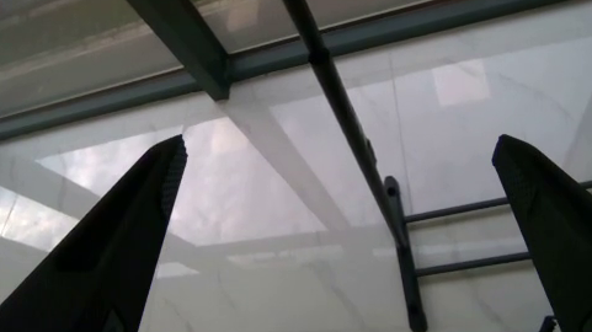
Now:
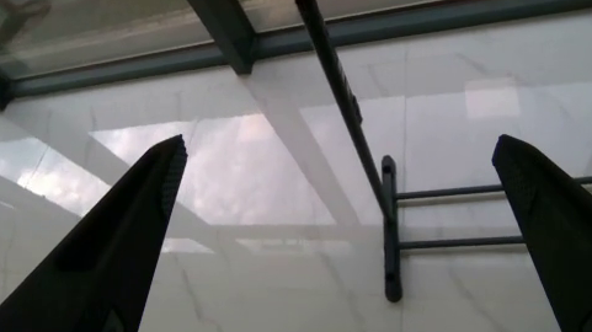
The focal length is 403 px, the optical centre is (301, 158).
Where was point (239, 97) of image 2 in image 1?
[219, 123]
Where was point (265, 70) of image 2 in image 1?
[243, 93]
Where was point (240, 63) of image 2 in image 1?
[216, 87]
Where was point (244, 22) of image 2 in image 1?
[216, 45]
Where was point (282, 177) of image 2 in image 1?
[279, 209]
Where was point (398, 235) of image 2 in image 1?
[413, 261]
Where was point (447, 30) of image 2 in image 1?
[431, 33]
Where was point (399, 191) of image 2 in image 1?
[407, 213]
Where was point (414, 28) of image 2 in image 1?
[397, 35]
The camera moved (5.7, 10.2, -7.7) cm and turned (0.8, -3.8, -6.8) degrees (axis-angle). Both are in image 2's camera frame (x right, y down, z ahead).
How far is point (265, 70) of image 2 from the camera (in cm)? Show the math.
Match in image 1: (243, 93)
Lens distortion: small
With the camera's turn undone = (243, 93) rotated by (-0.8, 3.8, 6.8) degrees = (278, 94)
Shift in y = 94 − 70 = 24 px
Pixels from centre = 94 − 158 = -64 px
Depth = (focal length × move down − pixels from centre × move ahead) / shift = (403 × 10.2 − (-64) × (-7.7)) / 24 = (4110.6 − 492.8) / 24 = 3617.8 / 24 = 150.7 cm
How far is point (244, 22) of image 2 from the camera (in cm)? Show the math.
Match in image 1: (216, 45)
Lens distortion: small
With the camera's turn undone = (216, 45) rotated by (-0.8, 3.8, 6.8) degrees = (257, 45)
Shift in y = 45 − 22 = 23 px
Pixels from centre = 45 − 158 = -113 px
Depth = (focal length × move down − pixels from centre × move ahead) / shift = (403 × 10.2 − (-113) × (-7.7)) / 23 = (4110.6 − 870.1) / 23 = 3240.5 / 23 = 140.9 cm
